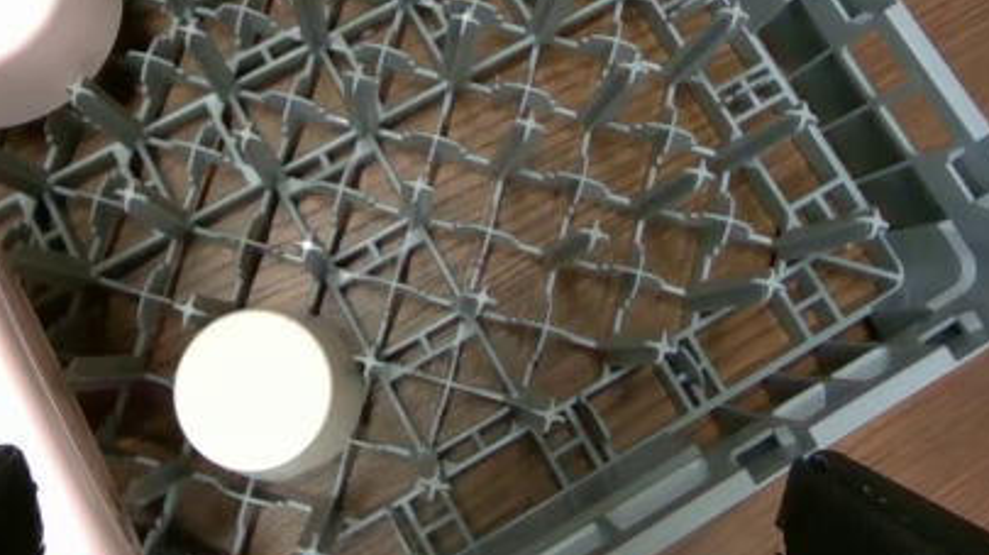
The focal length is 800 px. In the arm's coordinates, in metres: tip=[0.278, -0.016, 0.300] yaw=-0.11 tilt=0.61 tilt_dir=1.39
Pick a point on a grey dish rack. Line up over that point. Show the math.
Grey dish rack: pixel (755, 255)
Where the gripper would land: (384, 386)
Error right in the picture ~ 0.191 m
Error up in the picture ~ 0.066 m
Picture right, in the arm's axes = (cos(yaw), sin(yaw)) = (cos(-0.11), sin(-0.11)) = (0.994, -0.110)
Picture up, in the arm's axes = (-sin(yaw), cos(yaw)) = (0.110, 0.994)
Move = error right * picture right + error up * picture up = 0.191 * (0.994, -0.110) + 0.066 * (0.110, 0.994) = (0.197, 0.045) m
Goal = tip + move = (0.278, -0.016) + (0.197, 0.045) = (0.475, 0.029) m
Length of the move = sqrt(0.197**2 + 0.045**2) = 0.202 m
Lined up before moving (within 0.02 m)? 0.202 >= 0.02, so no
